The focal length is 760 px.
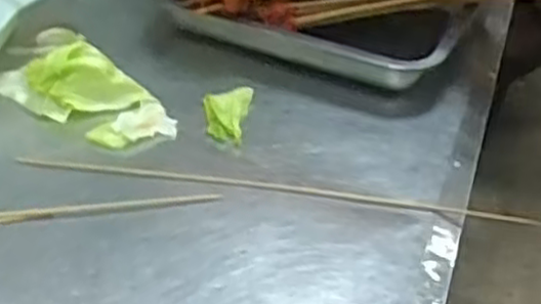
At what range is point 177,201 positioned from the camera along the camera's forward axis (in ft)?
1.83

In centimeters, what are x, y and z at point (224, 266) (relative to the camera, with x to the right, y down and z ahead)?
(-3.0, 7.6, 50.4)

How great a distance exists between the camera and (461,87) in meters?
0.70

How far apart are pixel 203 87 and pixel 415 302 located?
29.2cm

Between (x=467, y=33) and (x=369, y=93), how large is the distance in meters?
0.15

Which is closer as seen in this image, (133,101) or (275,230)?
(275,230)

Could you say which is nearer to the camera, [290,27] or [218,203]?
[218,203]

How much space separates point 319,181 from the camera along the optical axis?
1.915 feet

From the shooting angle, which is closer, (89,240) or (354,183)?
(89,240)

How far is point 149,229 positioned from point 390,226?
17.0 cm

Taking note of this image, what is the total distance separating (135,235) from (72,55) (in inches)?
7.92

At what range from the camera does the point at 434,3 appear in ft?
2.38

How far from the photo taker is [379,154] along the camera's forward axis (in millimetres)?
609

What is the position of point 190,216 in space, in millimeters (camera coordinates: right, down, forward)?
(-57, 46, 542)

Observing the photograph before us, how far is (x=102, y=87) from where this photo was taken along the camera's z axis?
64.6 cm

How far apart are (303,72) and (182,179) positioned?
19.4 centimetres

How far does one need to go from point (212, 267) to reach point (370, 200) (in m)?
0.14

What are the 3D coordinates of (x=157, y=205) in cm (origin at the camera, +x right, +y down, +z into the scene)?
(-8.3, 3.9, 55.5)

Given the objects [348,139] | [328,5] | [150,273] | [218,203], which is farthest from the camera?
[328,5]

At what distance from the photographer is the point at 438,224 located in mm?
545

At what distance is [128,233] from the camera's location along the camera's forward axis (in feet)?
1.71

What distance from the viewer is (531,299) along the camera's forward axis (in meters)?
1.38

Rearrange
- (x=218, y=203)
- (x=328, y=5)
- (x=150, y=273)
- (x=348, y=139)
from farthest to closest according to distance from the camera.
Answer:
1. (x=328, y=5)
2. (x=348, y=139)
3. (x=218, y=203)
4. (x=150, y=273)
